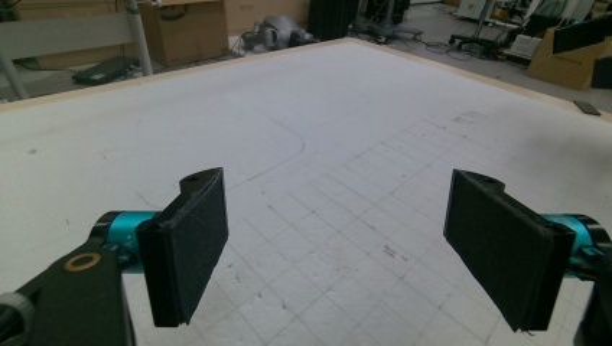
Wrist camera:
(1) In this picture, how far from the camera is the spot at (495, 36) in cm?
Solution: 313.5 centimetres
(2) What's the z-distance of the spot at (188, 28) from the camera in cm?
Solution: 216.5 centimetres
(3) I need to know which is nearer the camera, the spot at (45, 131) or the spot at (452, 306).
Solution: the spot at (452, 306)
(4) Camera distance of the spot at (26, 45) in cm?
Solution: 140.2 centimetres
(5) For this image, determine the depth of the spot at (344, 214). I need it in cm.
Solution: 21.7 centimetres
